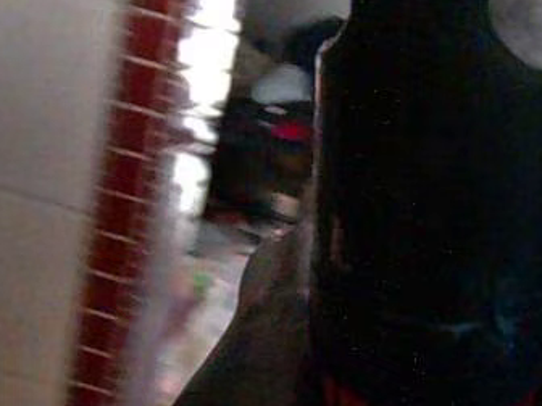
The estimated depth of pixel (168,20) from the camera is 67.8 cm.
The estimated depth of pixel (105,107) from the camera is 71.9 cm.
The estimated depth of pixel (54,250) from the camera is 78.5 cm.
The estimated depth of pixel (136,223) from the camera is 74.3 cm.
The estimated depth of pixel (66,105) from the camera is 73.4 cm.
